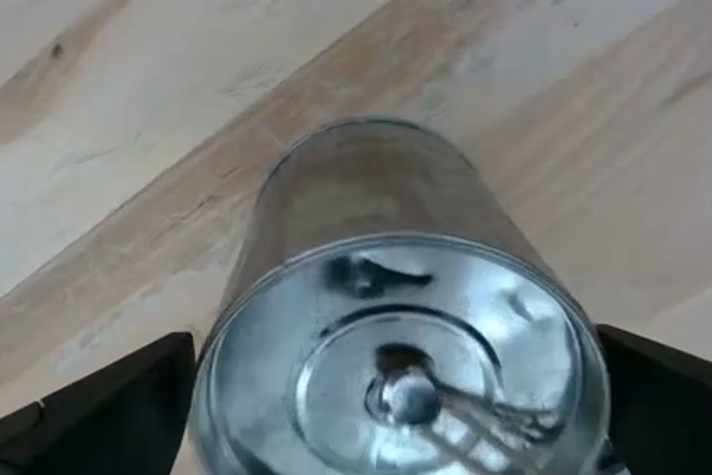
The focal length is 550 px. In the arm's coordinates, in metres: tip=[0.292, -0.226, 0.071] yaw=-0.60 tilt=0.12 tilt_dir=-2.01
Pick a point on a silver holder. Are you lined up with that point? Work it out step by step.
Silver holder: pixel (397, 331)
Going straight down, the gripper lands at: (383, 346)
Gap right in the picture ≈ 0.000 m
Gap up in the picture ≈ 0.012 m
Picture right, in the arm's axes = (cos(yaw), sin(yaw)) = (cos(-0.60), sin(-0.60)) = (0.825, -0.565)
Picture up, in the arm's axes = (-sin(yaw), cos(yaw)) = (0.565, 0.825)
Move = gap right × picture right + gap up × picture up = 0.000 × (0.825, -0.565) + 0.012 × (0.565, 0.825) = (0.007, 0.010) m
Goal = tip + move = (0.292, -0.226) + (0.007, 0.010) = (0.299, -0.216) m
Distance to move = √(0.007² + 0.010²) = 0.012 m
Lined up (within 0.02 m)? 0.012 < 0.02, so yes
